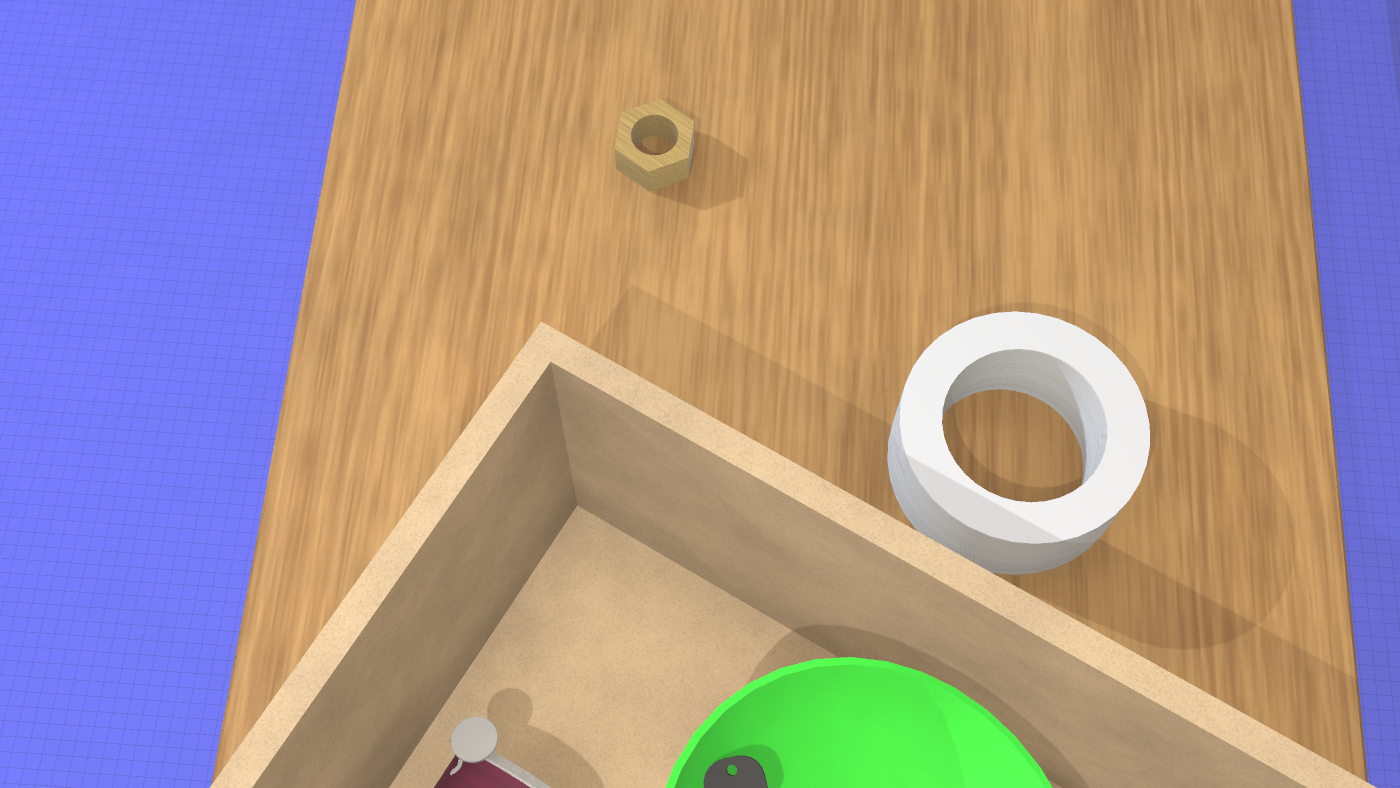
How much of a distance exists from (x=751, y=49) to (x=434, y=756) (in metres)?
0.410

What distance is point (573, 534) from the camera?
2.481 ft

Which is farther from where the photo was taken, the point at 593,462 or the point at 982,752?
the point at 593,462

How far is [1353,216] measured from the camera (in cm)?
178.4

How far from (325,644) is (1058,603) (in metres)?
0.353

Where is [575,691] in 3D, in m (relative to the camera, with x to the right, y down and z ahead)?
(-0.057, 0.136, 0.727)

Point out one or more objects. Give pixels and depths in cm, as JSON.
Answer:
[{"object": "nut", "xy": [648, 126], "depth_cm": 83.7}]

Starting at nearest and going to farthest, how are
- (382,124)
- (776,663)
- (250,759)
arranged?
(250,759)
(776,663)
(382,124)

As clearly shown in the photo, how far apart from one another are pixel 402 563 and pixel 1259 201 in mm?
504

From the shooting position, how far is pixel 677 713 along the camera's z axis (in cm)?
72.3

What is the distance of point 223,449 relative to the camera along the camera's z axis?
1.661m

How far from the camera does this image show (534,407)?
619 millimetres

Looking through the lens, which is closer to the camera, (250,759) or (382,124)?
(250,759)

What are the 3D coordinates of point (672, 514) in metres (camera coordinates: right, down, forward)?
(-0.012, 0.052, 0.689)

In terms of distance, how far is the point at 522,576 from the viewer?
2.412ft

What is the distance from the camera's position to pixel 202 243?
1757 mm

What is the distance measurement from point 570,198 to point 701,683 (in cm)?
26.5

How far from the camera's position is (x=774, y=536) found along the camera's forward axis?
0.637 metres
